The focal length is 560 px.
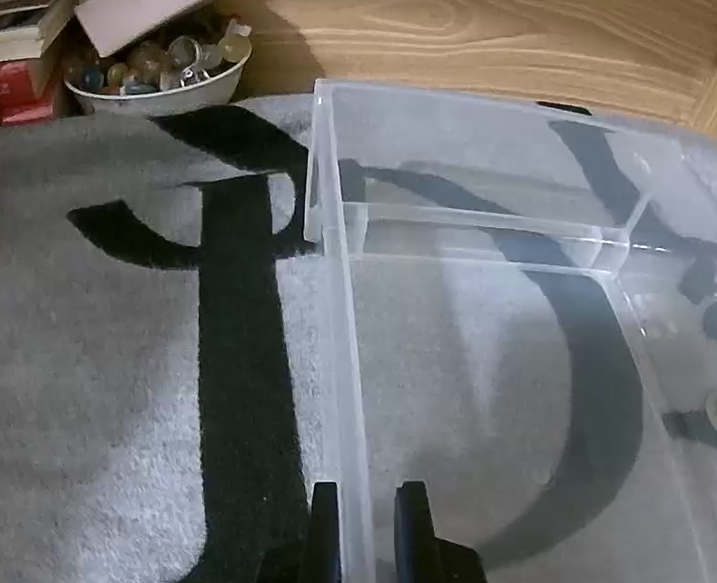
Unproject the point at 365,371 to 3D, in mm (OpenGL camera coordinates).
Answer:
(2, -29, -203)

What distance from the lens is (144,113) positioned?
26.1 cm

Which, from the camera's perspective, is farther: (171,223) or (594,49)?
(594,49)

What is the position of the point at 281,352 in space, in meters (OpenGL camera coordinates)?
(-0.028, -0.022, -0.205)

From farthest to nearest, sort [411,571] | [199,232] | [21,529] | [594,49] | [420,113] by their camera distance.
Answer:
1. [594,49]
2. [199,232]
3. [420,113]
4. [21,529]
5. [411,571]

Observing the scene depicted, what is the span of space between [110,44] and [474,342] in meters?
0.234

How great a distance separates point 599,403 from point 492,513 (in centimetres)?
7.2

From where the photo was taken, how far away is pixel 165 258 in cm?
22.9

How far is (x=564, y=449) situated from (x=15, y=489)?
0.196m

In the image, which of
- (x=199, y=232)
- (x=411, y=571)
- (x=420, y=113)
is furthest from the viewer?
(x=199, y=232)

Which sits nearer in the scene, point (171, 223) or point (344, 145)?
point (344, 145)

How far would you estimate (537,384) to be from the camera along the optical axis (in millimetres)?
211

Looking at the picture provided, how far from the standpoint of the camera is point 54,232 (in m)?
0.227

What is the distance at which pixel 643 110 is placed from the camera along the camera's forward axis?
45.2 centimetres

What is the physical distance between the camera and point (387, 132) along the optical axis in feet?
0.698

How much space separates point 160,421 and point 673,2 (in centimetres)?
48.2

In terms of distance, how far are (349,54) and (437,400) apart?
27.5 centimetres

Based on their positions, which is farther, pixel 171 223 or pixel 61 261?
pixel 171 223

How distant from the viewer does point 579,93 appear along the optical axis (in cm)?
43.3

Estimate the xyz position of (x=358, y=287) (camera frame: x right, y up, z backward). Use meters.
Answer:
(0.000, 0.002, -0.233)

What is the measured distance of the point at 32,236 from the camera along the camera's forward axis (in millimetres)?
224

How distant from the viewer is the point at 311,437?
18.2 centimetres

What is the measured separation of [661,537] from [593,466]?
0.129ft
